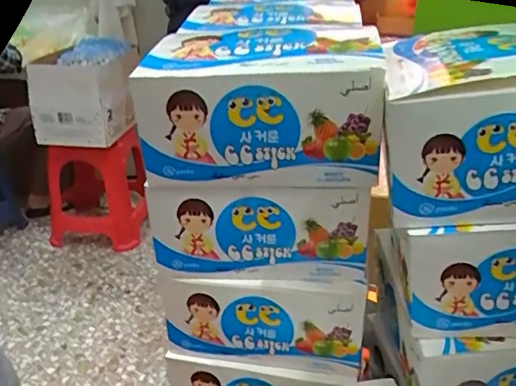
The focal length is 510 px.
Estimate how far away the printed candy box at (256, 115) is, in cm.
31.7
